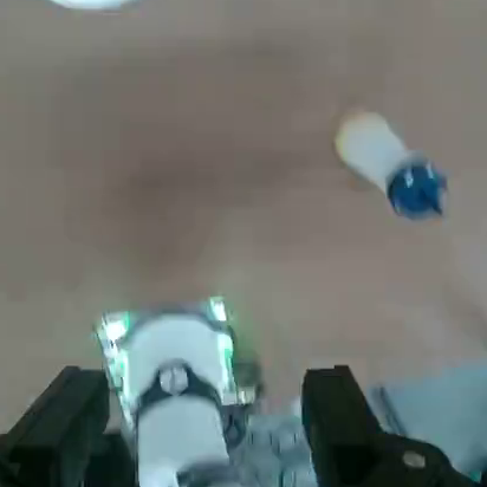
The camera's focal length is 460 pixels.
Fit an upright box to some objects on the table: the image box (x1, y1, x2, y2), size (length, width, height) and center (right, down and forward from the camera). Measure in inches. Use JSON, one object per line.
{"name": "white bottle with blue cap", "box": [336, 110, 447, 220], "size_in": [2.3, 2.3, 6.7], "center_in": [6.3, -3.8, 20.5]}

